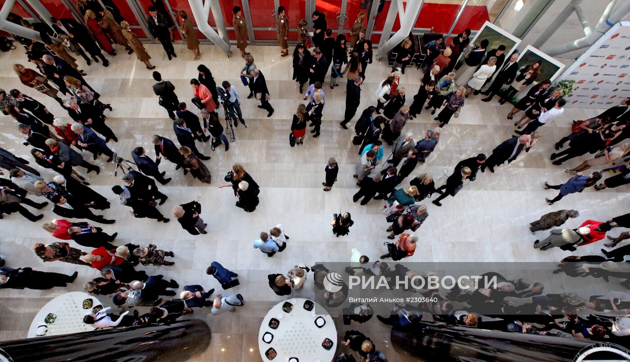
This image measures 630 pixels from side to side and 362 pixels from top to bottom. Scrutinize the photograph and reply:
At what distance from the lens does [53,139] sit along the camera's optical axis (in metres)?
6.31

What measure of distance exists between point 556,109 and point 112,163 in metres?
10.8

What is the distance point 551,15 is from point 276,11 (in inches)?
323

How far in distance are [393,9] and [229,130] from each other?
5.87 metres

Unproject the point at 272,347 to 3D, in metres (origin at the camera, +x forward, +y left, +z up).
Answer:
(5.31, 0.74, -2.86)

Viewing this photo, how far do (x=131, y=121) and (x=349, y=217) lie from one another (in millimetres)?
6550

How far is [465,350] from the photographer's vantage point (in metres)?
3.58

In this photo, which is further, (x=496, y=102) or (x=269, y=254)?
(x=496, y=102)

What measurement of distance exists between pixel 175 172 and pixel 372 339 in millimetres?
5908

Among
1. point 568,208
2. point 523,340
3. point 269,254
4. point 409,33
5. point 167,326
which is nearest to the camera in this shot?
point 523,340

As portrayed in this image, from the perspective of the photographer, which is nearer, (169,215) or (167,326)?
(167,326)

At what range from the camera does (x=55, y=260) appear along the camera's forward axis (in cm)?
549

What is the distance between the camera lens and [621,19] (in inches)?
289

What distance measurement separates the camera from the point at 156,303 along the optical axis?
591cm

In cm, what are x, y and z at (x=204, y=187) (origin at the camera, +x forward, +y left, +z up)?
(752, 269, -17)

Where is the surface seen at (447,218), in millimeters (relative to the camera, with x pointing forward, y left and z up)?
(7445, -3196, -906)

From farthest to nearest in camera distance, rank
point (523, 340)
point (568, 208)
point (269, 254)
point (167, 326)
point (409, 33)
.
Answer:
point (409, 33) > point (568, 208) > point (269, 254) > point (167, 326) > point (523, 340)

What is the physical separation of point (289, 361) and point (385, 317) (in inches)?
86.0

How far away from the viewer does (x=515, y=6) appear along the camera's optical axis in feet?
32.2

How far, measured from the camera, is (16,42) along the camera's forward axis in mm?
9484

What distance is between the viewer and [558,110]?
23.6 ft

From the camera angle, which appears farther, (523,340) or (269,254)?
(269,254)

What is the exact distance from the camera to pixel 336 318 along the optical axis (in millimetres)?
6227
